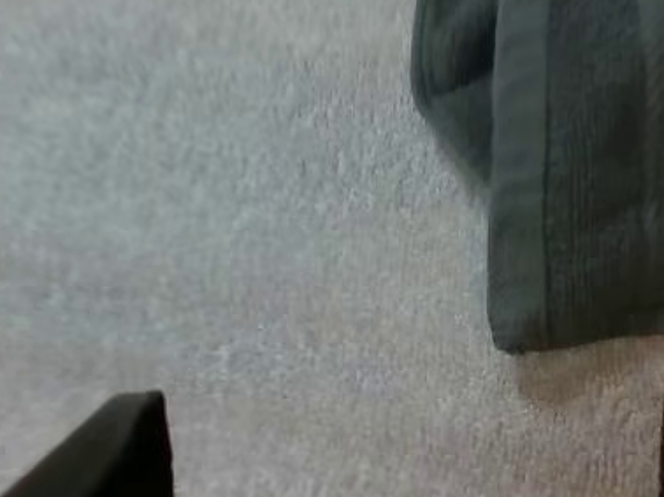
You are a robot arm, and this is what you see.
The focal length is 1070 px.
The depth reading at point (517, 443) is thirteen inches.
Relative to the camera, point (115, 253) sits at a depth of fifteen inches.
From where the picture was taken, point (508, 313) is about thirteen inches away.
